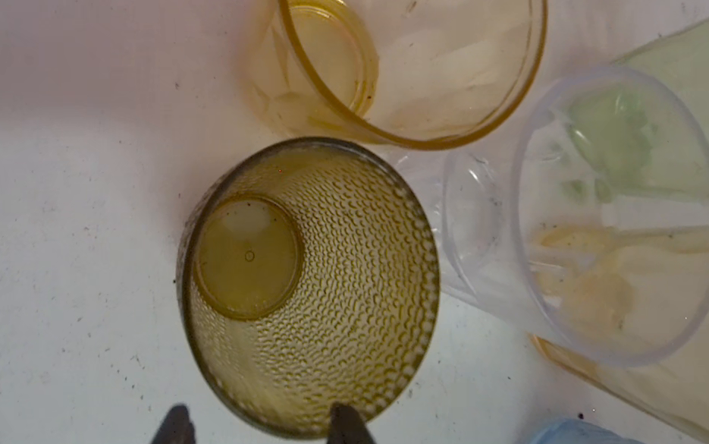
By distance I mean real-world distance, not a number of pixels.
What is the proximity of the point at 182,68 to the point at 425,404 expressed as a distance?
0.173 metres

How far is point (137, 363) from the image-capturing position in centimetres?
19.2

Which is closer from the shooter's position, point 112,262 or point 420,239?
point 420,239

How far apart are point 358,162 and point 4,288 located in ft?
0.444

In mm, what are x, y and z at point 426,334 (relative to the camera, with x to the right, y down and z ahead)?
(18, 28, 151)

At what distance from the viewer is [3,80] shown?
0.166 meters

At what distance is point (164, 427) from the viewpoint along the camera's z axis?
0.090 metres

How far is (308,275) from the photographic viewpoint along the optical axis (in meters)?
0.211

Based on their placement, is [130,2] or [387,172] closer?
[387,172]

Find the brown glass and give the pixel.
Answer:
(309,287)

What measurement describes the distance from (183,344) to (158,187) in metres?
0.058

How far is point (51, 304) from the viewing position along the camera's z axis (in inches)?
6.97

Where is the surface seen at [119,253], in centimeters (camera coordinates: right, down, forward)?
(-9.1, 1.2, 18.7)

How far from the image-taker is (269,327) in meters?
0.203

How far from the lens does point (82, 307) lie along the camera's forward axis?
182mm

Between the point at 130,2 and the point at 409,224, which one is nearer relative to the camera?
the point at 409,224

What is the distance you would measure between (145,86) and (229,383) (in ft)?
0.377

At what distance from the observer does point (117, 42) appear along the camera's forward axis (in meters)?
0.183
